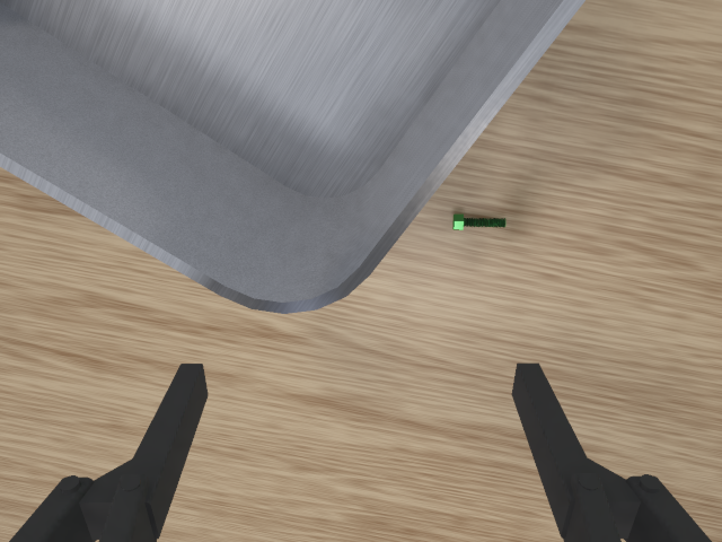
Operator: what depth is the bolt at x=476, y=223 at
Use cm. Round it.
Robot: I'd estimate 23 centimeters.
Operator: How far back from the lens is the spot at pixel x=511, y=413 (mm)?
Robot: The depth is 277 millimeters.
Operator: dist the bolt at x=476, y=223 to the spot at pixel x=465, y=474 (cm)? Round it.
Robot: I get 14 centimeters.
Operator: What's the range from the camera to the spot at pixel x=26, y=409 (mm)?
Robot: Depth: 305 millimeters.
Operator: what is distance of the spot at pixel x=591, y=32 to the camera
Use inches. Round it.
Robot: It's about 8 inches away.
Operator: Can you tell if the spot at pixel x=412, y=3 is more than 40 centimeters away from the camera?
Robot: no
